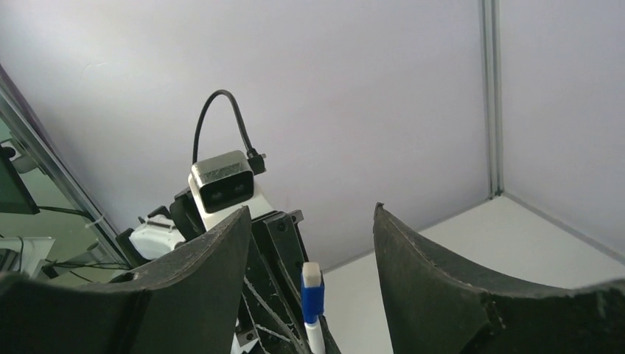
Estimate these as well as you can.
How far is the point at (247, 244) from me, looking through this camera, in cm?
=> 14 cm.
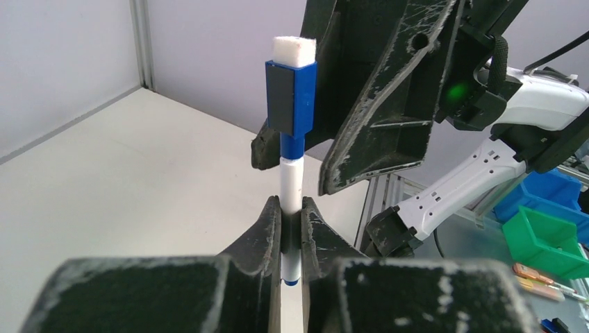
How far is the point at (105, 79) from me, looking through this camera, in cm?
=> 78 cm.
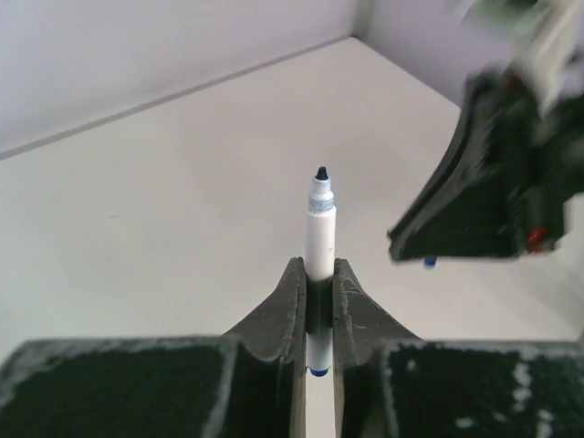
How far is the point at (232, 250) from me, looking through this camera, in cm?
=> 52 cm.
